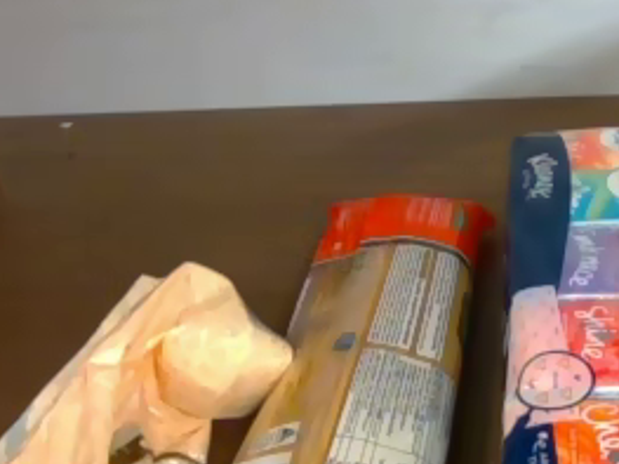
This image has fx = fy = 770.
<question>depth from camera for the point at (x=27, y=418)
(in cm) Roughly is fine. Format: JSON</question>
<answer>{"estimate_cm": 34}</answer>
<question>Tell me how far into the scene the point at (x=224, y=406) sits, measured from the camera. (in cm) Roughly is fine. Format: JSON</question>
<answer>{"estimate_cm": 34}</answer>
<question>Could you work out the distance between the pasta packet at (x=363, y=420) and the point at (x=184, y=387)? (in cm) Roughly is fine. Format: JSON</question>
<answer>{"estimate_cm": 9}</answer>
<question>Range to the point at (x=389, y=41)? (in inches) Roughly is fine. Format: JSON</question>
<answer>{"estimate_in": 24}</answer>
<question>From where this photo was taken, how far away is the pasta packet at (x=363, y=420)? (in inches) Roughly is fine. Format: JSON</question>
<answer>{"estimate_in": 11}</answer>
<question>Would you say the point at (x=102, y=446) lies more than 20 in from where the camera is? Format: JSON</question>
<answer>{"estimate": false}</answer>
